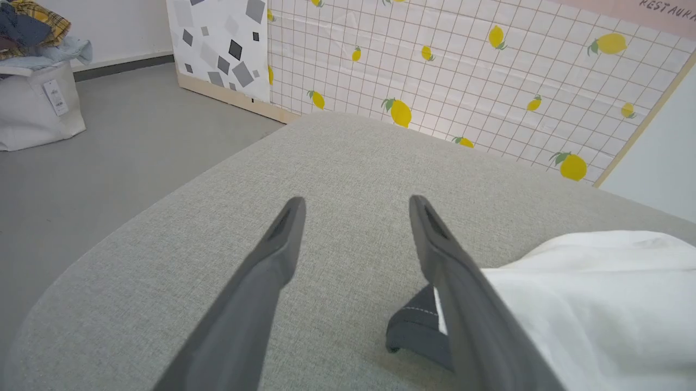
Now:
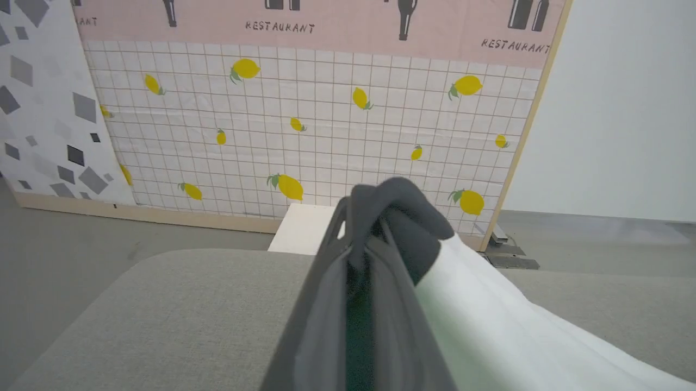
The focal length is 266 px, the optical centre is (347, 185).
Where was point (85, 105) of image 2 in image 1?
[255, 6]
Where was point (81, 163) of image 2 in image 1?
[238, 57]
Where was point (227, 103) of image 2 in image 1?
[371, 23]
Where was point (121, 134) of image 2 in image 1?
[276, 37]
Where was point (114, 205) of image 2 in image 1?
[252, 99]
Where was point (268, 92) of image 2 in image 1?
[411, 18]
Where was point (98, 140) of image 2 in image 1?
[257, 39]
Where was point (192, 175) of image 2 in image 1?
[321, 85]
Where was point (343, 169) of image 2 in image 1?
[455, 105]
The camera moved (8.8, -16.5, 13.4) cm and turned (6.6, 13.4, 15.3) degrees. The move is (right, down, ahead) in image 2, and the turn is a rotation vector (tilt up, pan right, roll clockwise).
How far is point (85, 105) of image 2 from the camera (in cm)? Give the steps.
Match in image 1: (255, 6)
Lens distortion: too large to triangulate
Estimated depth ≈ 75.1 cm
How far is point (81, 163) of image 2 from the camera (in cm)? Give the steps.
Match in image 1: (238, 57)
Lens distortion: too large to triangulate
Estimated depth ≈ 84.3 cm
